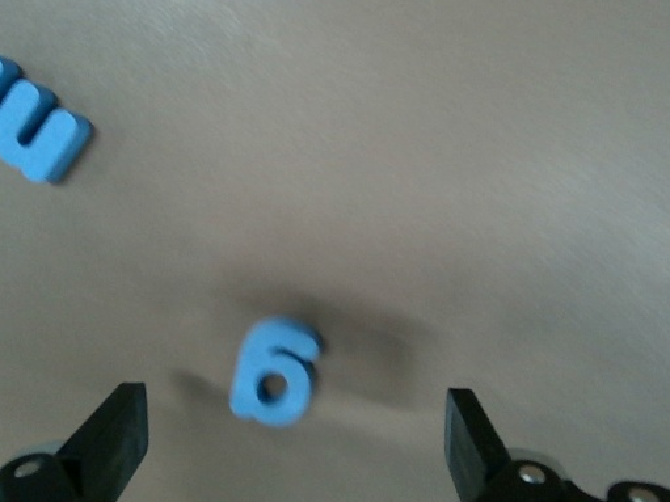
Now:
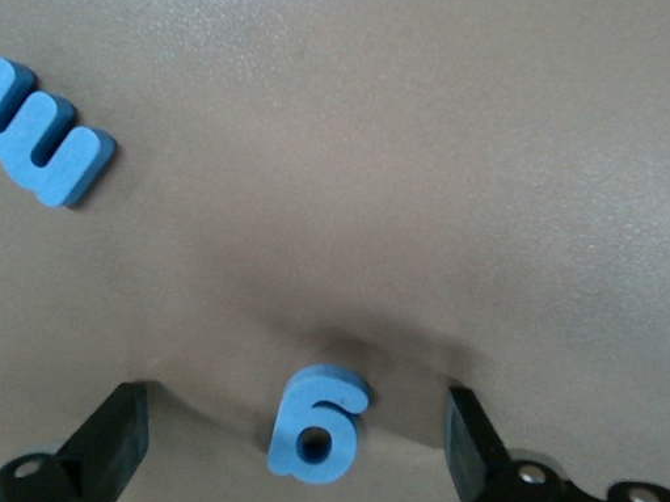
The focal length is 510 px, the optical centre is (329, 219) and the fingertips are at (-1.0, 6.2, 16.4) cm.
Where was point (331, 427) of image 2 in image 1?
[287, 373]
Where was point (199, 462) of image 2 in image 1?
[169, 408]
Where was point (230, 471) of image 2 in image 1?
[198, 418]
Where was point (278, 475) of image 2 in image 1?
[241, 418]
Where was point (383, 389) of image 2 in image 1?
[335, 341]
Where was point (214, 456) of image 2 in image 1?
[183, 404]
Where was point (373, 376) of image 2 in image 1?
[323, 327]
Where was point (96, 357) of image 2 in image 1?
[79, 317]
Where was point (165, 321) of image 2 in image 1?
[139, 283]
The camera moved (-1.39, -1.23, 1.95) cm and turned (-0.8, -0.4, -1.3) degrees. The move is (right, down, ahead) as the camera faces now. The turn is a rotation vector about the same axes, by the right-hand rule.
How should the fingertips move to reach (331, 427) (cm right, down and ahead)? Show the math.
Same point in image 1: (287, 373)
Lens distortion: small
Corrected for the turn = (287, 373) rotated by (0.8, 0.4, 1.3) degrees = (287, 364)
Disparity in y = 364 - 427 = -63 px
Pixels from centre = 364 - 219 = 145 px
Depth = (focal length × move down - pixels from centre × move ahead) / disparity = (510 × (-1.23) - 145 × 1.95) / (-63) = (-627.3 - 282.75) / (-63) = -910.05 / (-63) = 14.4 cm
Right of the camera = (x - centre x) × depth / focal length = (331 - 329) × 14.4 / 510 = 0.1 cm
Down from the camera = (y - centre y) × depth / focal length = (427 - 219) × 14.4 / 510 = 5.9 cm
Offset = (right, down, depth) - fingertips = (0.1, 5.9, 14.4) - (-1.0, 6.2, 16.4) = (1.1, -0.3, -2.0) cm
Would closing now pinch that exact spot? yes
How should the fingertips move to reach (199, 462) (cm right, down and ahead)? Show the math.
Same point in image 1: (169, 408)
Lens distortion: small
Corrected for the turn = (169, 408) rotated by (0.8, 0.4, 1.3) degrees = (170, 396)
Disparity in y = 396 - 462 = -66 px
Pixels from centre = 396 - 219 = 177 px
Depth = (focal length × move down - pixels from centre × move ahead) / disparity = (510 × (-1.23) - 177 × 1.95) / (-66) = (-627.3 - 345.15) / (-66) = -972.45 / (-66) = 14.7 cm
Right of the camera = (x - centre x) × depth / focal length = (199 - 329) × 14.7 / 510 = -3.7 cm
Down from the camera = (y - centre y) × depth / focal length = (462 - 219) × 14.7 / 510 = 7.0 cm
Offset = (right, down, depth) - fingertips = (-3.7, 7.0, 14.7) - (-1.0, 6.2, 16.4) = (-2.7, 0.8, -1.7) cm
Would closing now pinch that exact spot? maybe
